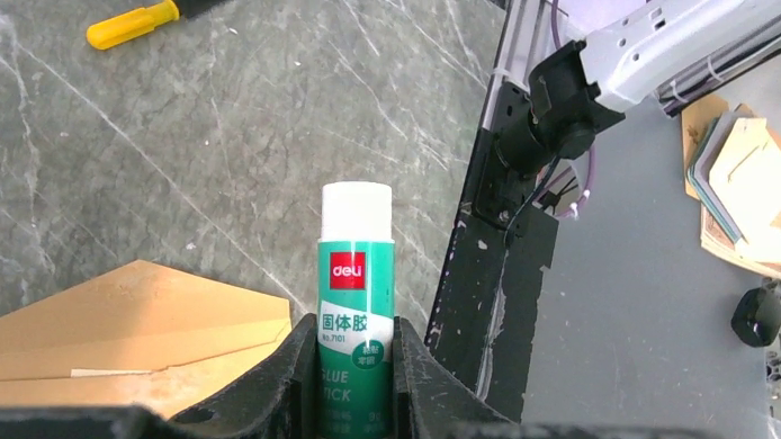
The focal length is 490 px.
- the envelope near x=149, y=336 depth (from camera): 0.36 m
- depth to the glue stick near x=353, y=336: 0.11 m
